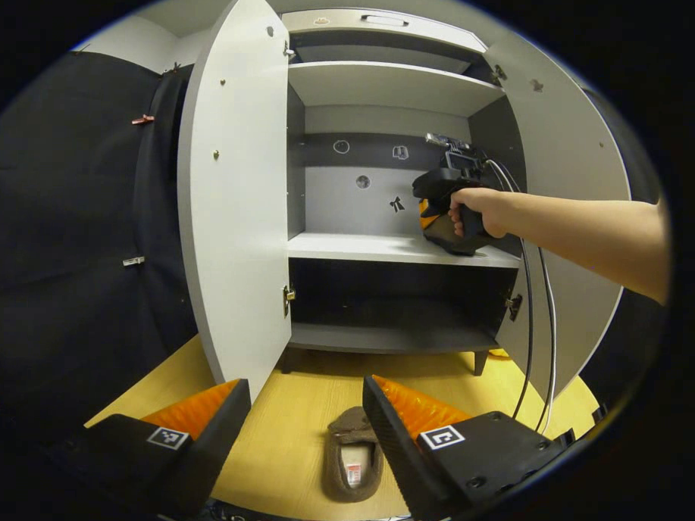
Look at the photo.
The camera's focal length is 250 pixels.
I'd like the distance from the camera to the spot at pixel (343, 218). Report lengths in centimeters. about 66cm
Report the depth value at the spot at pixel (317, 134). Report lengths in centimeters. about 59cm
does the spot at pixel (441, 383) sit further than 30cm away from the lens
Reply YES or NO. YES
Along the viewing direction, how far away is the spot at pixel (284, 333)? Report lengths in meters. about 0.40m
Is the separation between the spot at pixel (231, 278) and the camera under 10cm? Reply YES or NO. NO
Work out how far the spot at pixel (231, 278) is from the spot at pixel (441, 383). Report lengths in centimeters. about 51cm
